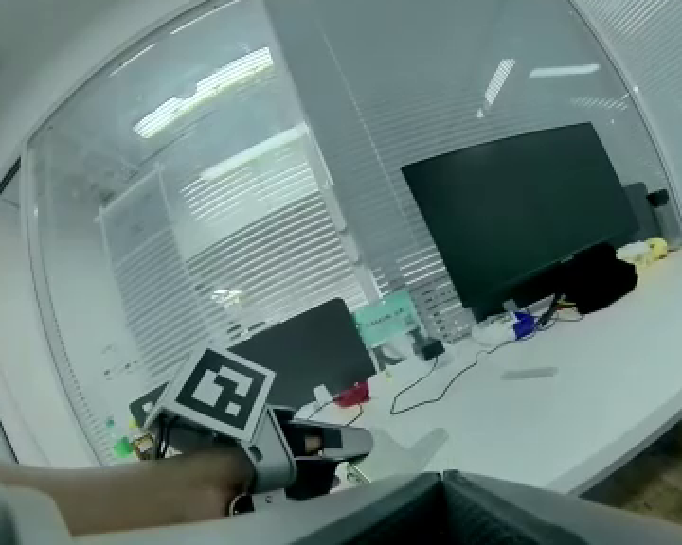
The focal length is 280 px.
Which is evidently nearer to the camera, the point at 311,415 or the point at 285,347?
the point at 311,415

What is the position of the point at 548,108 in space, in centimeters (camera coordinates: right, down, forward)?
(66.2, -62.3, 79.6)

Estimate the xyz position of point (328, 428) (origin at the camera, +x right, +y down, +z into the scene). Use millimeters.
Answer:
(-17, 134, 232)

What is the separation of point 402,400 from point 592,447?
0.385 metres

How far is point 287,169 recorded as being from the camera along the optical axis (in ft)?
2.946

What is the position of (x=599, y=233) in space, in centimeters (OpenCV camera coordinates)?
(66.5, -14.2, 56.9)

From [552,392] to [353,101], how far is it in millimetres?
964

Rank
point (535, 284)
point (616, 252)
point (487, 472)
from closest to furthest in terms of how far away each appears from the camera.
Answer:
1. point (487, 472)
2. point (616, 252)
3. point (535, 284)

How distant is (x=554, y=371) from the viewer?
30.0cm

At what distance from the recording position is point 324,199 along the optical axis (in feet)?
2.806

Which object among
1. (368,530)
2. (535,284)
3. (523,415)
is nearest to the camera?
(368,530)

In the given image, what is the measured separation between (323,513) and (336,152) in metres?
0.916

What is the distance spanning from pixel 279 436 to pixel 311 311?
572 mm

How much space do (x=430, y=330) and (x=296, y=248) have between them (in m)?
0.445

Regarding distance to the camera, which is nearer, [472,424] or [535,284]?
[472,424]

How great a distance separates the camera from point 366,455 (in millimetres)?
244

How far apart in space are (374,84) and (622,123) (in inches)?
37.38

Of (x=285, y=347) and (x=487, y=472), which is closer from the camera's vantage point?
(x=487, y=472)

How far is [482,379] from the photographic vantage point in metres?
0.406

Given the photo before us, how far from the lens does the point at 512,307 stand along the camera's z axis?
67.8 cm

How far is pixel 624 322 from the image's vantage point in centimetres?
30.9

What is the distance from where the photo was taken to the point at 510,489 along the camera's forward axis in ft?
0.204

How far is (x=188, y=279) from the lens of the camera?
909 mm
